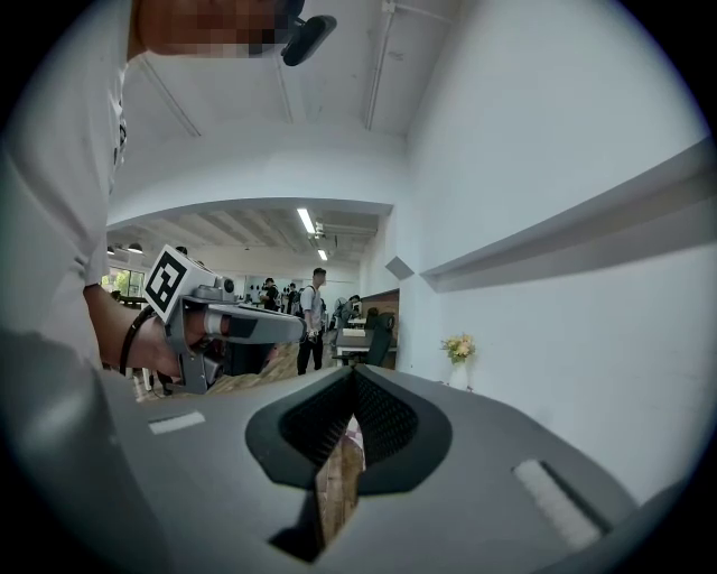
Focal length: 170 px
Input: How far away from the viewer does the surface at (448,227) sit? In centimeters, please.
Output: 90.5
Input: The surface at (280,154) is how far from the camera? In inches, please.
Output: 57.9
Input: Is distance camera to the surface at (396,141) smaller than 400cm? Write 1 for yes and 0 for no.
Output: 1
